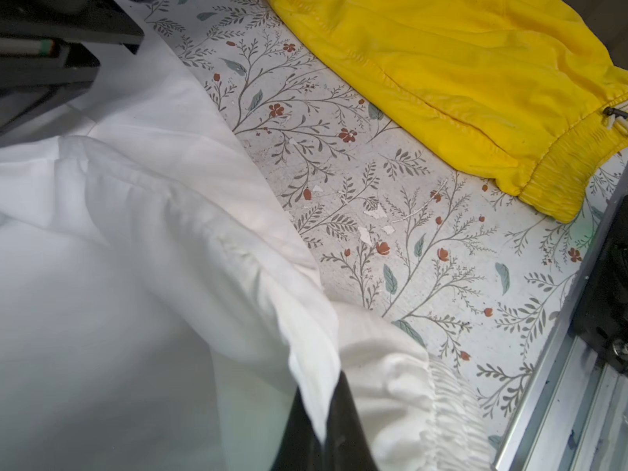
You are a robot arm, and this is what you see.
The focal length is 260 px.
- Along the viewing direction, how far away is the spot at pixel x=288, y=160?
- The camera is 243 mm from the spot at pixel x=288, y=160.
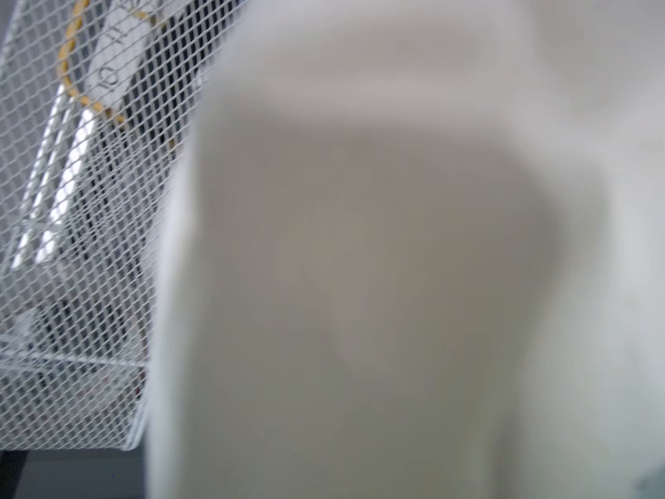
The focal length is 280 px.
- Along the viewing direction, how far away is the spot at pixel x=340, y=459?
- The camera is 119 mm from the spot at pixel x=340, y=459.
